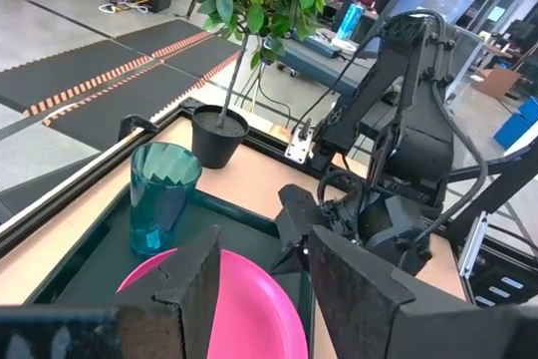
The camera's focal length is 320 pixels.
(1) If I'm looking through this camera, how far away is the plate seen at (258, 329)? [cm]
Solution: 45.1 centimeters
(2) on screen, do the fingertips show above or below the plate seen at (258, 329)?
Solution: above
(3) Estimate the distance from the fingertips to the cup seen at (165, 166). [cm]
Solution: 39.3 centimeters
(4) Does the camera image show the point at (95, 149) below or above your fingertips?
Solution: above
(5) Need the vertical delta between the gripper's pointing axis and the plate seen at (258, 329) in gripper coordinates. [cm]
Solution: down 29.1 centimeters
